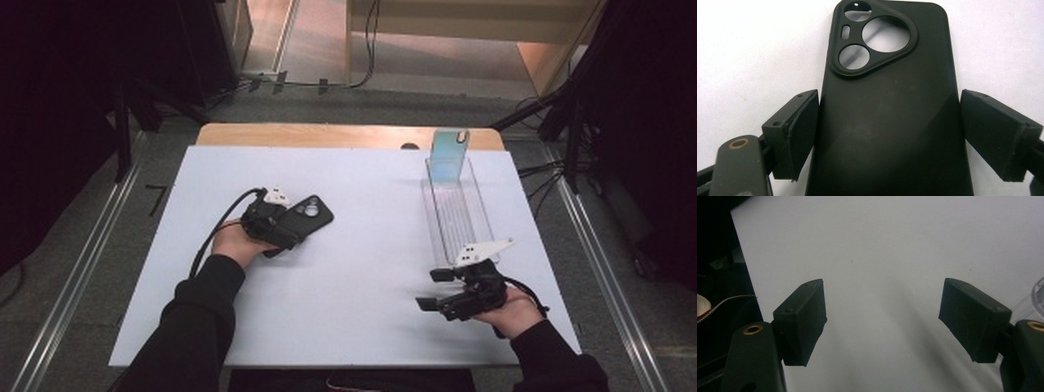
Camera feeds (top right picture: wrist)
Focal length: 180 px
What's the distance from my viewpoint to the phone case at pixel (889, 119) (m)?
I'd estimate 0.083 m.
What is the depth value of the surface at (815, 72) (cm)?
Close to 11.5 cm.
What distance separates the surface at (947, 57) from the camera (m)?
It's about 0.095 m away.
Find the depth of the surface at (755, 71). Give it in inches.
Maybe 4.6 in.
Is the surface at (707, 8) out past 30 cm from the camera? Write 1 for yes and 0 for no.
0
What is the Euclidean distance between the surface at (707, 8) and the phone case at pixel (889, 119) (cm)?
Close to 16.5 cm.
